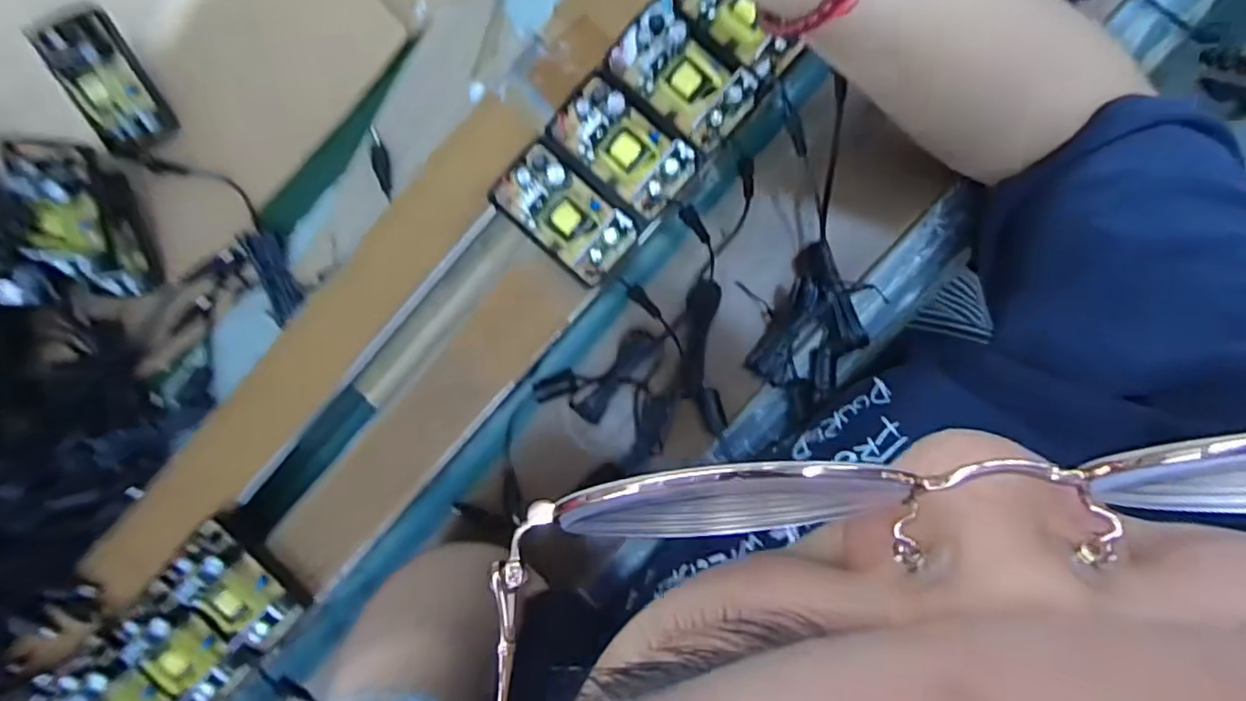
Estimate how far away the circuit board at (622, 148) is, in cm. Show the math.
Edges: (568, 100), (681, 190)
True size ≈ 7.8 cm
Size in the image = √((681 − 568)² + (190 − 100)²) = 144 px
Focal length ≈ 640 px
Depth = focal length × true size ÷ size in the image = 640 × 7.8 ÷ 144 = 34.7 cm
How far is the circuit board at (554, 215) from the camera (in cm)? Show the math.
Edges: (509, 168), (618, 261)
True size ≈ 7.9 cm
Size in the image = √((618 − 509)² + (261 − 168)²) = 143 px
Depth = focal length × true size ÷ size in the image = 640 × 7.9 ÷ 143 = 35.4 cm
